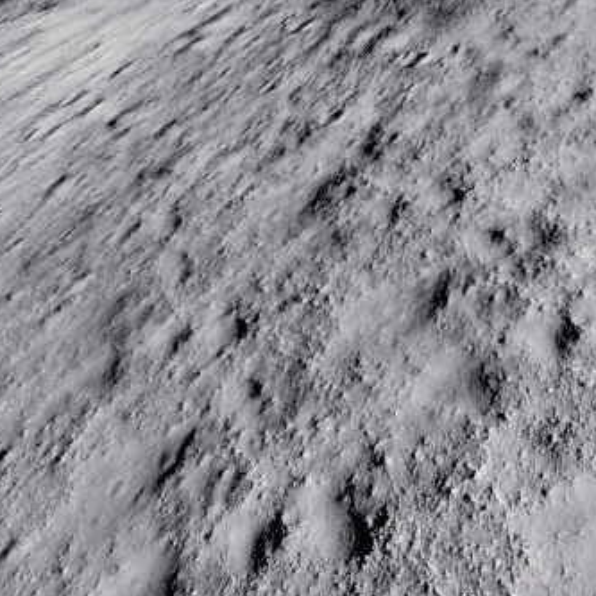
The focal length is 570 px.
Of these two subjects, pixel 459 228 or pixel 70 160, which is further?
pixel 70 160

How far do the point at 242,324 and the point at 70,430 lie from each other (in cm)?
286

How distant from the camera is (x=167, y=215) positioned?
41.8 ft

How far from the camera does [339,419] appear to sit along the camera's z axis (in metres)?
6.92

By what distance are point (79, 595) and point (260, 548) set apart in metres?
2.14

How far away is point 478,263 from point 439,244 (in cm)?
86

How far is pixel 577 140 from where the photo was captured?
9139mm

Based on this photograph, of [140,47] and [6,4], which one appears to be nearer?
[140,47]

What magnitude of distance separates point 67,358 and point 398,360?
5.87m

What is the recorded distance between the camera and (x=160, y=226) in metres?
12.5

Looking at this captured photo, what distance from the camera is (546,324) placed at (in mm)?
6656

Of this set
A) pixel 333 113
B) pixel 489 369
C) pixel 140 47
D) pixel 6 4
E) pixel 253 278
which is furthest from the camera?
pixel 6 4

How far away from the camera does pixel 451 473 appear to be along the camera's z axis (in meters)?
5.73

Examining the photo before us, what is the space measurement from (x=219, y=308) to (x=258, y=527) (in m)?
4.18

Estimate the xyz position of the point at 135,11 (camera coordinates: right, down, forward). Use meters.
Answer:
(-6.99, -12.84, 29.52)

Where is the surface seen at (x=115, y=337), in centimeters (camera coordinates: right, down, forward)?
(-291, 71, 1019)

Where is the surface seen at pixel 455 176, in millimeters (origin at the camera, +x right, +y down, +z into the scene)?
(2750, -2069, 9770)

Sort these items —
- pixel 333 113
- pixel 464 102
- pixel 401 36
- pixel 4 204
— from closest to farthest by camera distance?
pixel 464 102 → pixel 333 113 → pixel 401 36 → pixel 4 204

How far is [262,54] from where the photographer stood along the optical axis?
17.8 meters

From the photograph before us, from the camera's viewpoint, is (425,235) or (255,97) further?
(255,97)

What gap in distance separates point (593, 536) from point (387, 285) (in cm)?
462

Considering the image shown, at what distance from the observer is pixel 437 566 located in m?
5.08

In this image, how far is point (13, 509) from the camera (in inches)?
320
